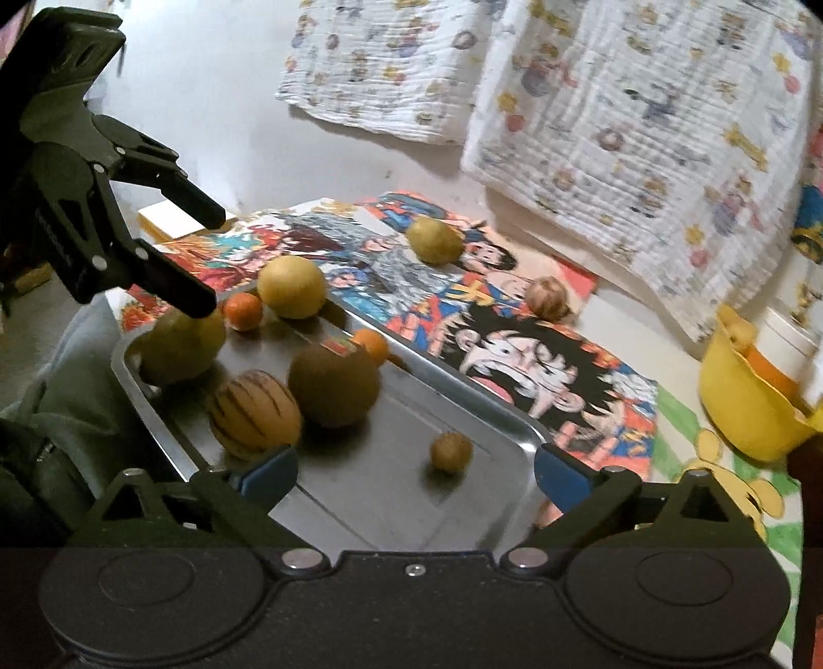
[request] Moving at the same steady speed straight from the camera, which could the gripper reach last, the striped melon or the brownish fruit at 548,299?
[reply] the brownish fruit
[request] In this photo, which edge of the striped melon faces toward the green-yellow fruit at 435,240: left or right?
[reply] right
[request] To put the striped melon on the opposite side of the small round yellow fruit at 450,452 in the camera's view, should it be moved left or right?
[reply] right
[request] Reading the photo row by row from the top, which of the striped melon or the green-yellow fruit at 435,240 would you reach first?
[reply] the green-yellow fruit
